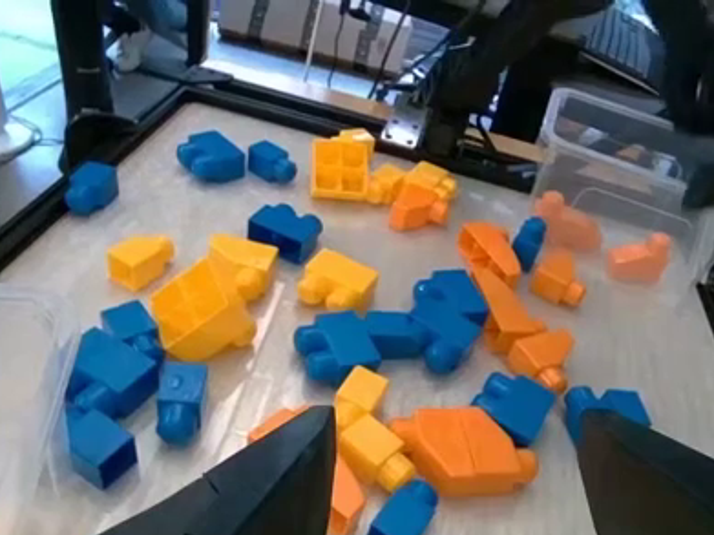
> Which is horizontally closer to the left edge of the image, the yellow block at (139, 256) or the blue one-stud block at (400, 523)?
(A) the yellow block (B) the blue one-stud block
(A)
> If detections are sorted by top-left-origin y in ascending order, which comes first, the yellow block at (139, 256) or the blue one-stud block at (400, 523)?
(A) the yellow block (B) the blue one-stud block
(A)
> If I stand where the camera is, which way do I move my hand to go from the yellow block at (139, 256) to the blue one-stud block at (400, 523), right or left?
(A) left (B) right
(B)
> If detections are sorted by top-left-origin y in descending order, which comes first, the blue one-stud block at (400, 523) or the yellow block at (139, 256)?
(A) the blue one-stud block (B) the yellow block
(A)
